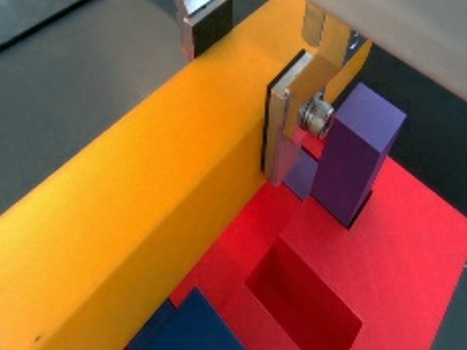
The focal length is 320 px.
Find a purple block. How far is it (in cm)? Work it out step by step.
Location: (364, 130)
Edge pixels: (325, 142), (378, 167)
Apparent span = √((378 - 325)² + (167 - 142)²) = 59 px
True span ≈ 3.1 cm
Depth = focal length · true span / apparent span = 320 · 3.1 / 59 = 16.8 cm
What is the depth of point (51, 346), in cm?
7.9
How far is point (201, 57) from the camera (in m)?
0.130
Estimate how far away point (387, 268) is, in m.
0.194
